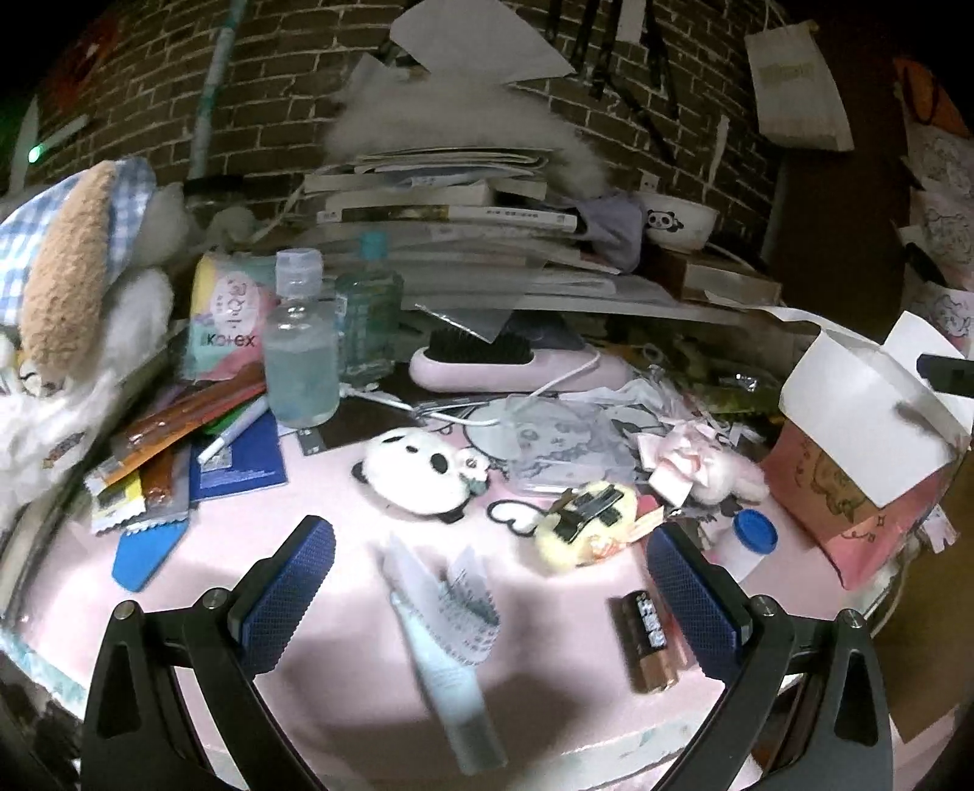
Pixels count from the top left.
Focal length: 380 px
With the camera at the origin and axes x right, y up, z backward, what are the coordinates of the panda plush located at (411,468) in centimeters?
(-3.4, -2.4, -16.6)
